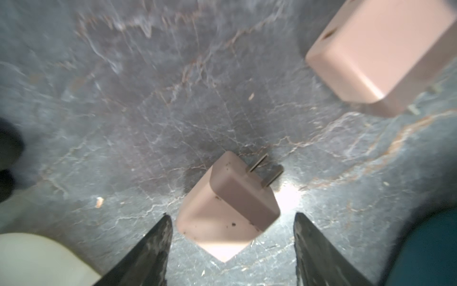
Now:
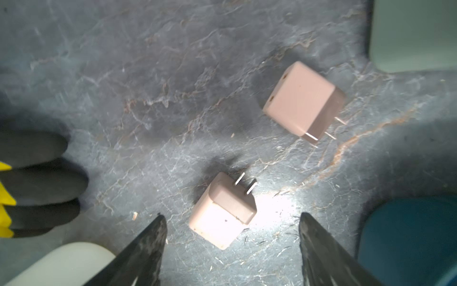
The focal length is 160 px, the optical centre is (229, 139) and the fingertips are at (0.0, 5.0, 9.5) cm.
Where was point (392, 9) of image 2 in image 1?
out of view
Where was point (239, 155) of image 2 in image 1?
[257, 128]
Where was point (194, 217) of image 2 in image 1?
[186, 211]
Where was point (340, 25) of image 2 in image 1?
out of view
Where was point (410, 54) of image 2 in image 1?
out of view
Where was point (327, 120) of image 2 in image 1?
[421, 81]
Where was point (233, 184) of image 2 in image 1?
[246, 171]
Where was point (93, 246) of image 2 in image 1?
[42, 239]
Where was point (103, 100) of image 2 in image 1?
[36, 11]
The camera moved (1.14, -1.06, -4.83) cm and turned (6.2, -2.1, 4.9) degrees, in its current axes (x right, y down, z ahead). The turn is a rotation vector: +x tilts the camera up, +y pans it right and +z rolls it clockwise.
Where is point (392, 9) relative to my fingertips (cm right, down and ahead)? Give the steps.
In image 1: out of view, so can't triangulate
Depth ≈ 10.8 cm
Right of the camera ≈ 11.1 cm
Down from the camera ≈ -8.3 cm
From the fingertips = (right, down, depth) − fingertips = (11.1, -8.3, 10.8) − (0.0, 5.0, 9.5) = (11.1, -13.3, 1.3) cm
Between the fingers? no
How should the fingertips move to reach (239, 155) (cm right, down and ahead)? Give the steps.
In image 1: (257, 128)
Lens distortion: small
Corrected for the turn = (257, 128) rotated by (-6.2, 2.1, -4.9) degrees = (263, 143)
Disparity in x = 263 − 239 = 24 px
Pixels from centre = 263 − 229 = 34 px
Depth = (focal length × move right − pixels from centre × move ahead) ÷ disparity = (160 × 1.14 − 34 × (-4.83)) ÷ 24 = (182.4 − (-164.22)) ÷ 24 = 346.62 ÷ 24 = 14.4 cm
Right of the camera ≈ 0.8 cm
Down from the camera ≈ 1.3 cm
From the fingertips = (right, down, depth) − fingertips = (0.8, 1.3, 14.4) − (0.0, 5.0, 9.5) = (0.8, -3.7, 4.9) cm
Between the fingers? no
